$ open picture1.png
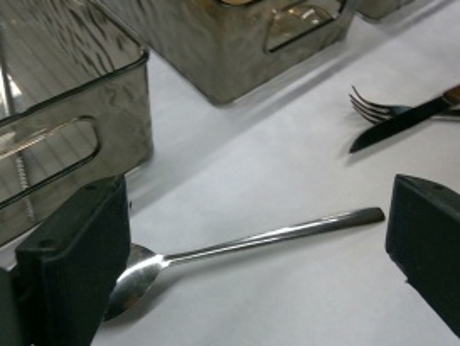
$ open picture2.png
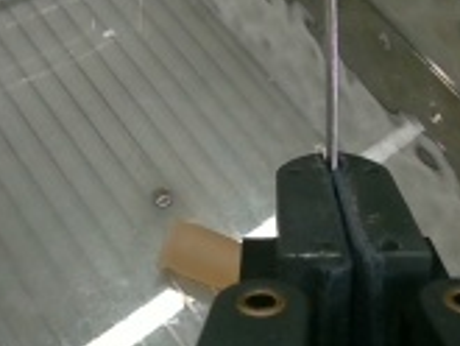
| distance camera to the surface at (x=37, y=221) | 8.9 in. |
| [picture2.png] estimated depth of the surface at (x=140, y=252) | 8.9 in. |
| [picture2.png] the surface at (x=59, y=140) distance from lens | 9.6 in. |
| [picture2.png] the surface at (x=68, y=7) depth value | 10.9 in. |
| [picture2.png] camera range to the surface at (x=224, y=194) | 9.5 in. |
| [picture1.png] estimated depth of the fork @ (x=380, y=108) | 10.5 in. |
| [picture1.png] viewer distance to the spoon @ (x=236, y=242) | 7.8 in. |
